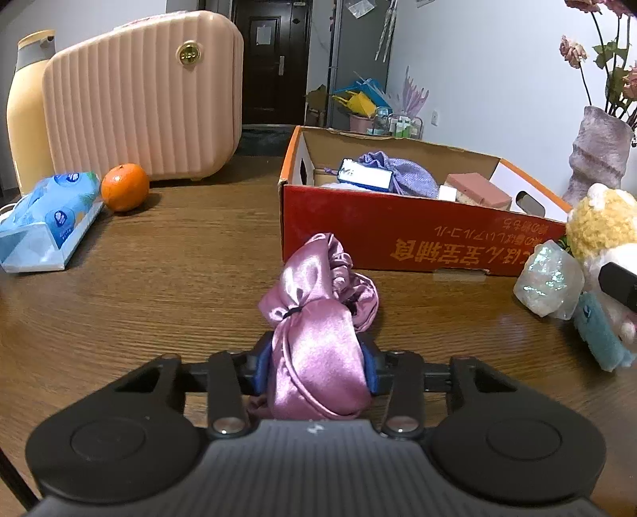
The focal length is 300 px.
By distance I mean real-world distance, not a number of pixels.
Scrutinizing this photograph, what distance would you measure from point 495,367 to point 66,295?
33.6cm

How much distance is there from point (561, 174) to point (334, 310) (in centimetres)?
98.5

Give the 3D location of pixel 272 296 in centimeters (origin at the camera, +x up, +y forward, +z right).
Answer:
(-1.6, 15.8, -2.4)

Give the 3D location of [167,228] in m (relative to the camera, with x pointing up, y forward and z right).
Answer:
(0.038, 0.275, -0.153)

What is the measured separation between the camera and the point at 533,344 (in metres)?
0.181

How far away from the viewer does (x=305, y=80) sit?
12.540ft

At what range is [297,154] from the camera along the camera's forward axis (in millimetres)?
289

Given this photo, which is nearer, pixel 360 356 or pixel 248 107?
pixel 360 356

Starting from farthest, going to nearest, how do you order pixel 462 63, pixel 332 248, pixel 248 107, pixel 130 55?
pixel 248 107 → pixel 462 63 → pixel 130 55 → pixel 332 248

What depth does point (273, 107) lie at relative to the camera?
4.051 metres

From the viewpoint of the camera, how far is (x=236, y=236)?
0.893 feet

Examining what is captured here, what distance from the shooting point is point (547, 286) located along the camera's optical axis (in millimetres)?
182

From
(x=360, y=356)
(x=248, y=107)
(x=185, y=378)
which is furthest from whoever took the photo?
(x=248, y=107)

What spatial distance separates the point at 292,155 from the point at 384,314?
159 mm

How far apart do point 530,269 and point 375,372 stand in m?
0.179

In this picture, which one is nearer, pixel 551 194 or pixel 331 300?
pixel 331 300

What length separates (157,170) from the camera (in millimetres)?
339

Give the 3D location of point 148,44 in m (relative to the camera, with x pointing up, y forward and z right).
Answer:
(0.262, 0.236, -0.199)

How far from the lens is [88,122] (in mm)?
277

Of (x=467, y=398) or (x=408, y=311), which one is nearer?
(x=467, y=398)

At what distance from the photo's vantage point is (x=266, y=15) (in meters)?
3.110

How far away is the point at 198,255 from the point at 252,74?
4537 mm

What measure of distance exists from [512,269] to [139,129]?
1.491 feet
